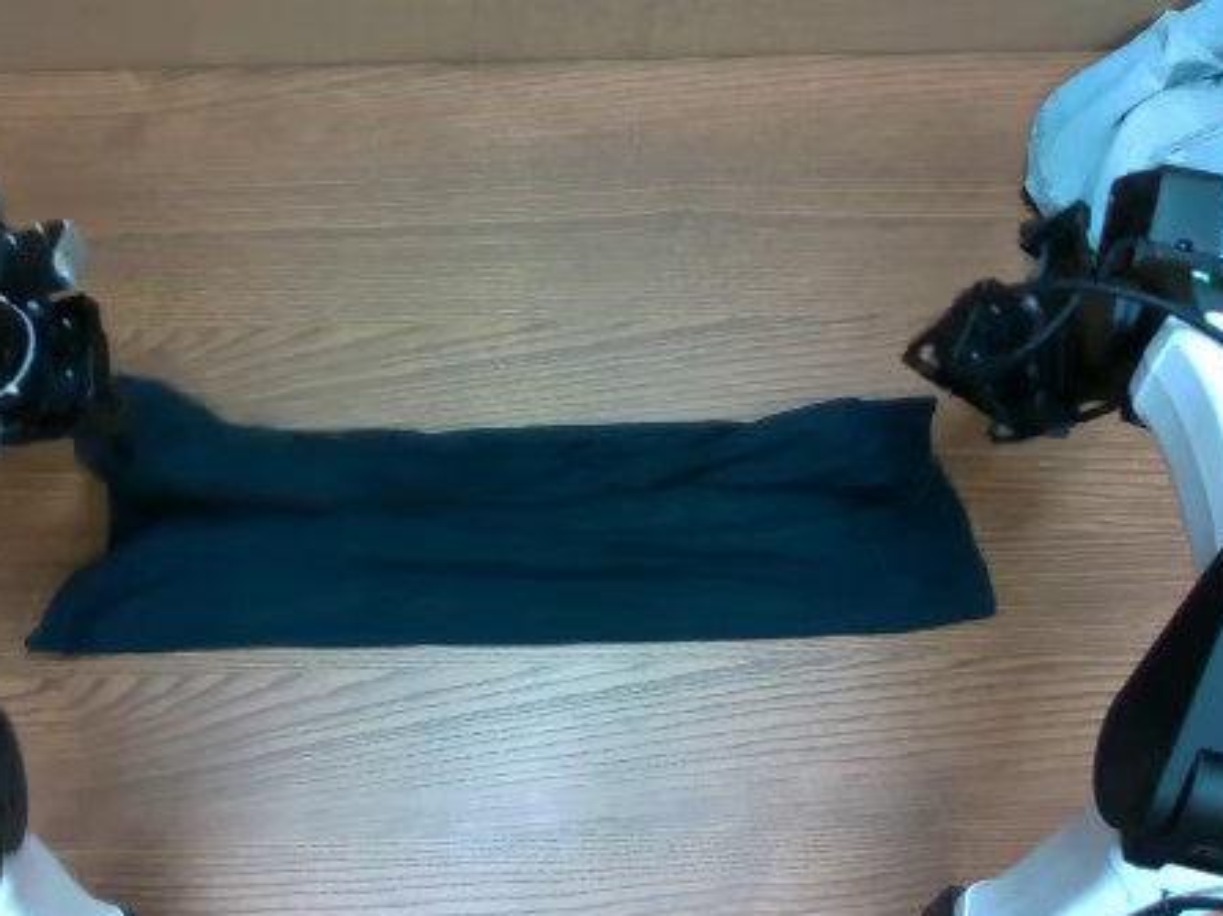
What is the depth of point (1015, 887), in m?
0.633
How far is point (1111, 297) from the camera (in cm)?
62.7
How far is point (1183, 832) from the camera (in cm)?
47.9
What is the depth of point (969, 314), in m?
0.774
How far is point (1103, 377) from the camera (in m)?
0.697
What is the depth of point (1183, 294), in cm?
60.2
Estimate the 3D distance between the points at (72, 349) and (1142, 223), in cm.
59.6
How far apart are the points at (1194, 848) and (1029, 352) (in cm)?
34.6
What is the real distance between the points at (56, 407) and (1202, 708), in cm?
56.4
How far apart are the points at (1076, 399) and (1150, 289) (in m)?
0.137
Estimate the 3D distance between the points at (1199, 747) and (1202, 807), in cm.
2.5
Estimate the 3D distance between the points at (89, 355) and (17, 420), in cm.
5.6
